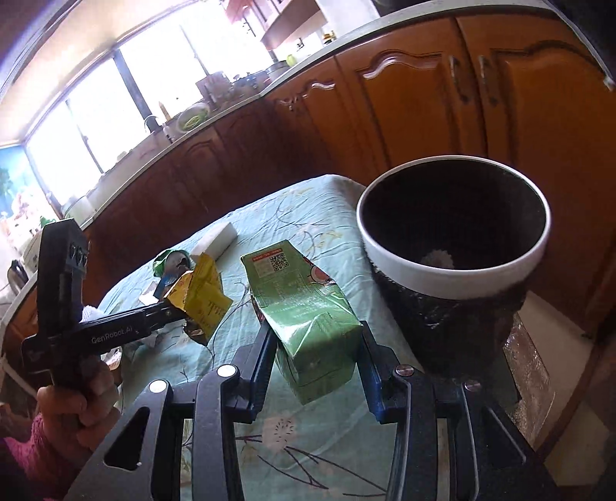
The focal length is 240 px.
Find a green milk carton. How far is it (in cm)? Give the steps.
Position in the image: (304, 306)
Edges: (273, 329), (346, 300)
Size in pixels = sqrt((346 - 273)^2 + (329 - 300)^2) = 79 px
Physical size: about 3.8 cm
Depth = focal length * physical size / size in pixels = 240 * 3.8 / 79 = 11.5 cm
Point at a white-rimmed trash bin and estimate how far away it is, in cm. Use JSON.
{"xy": [454, 230], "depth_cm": 29.1}
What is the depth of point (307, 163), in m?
1.376
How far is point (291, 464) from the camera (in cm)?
11.1
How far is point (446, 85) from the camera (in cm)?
35.0
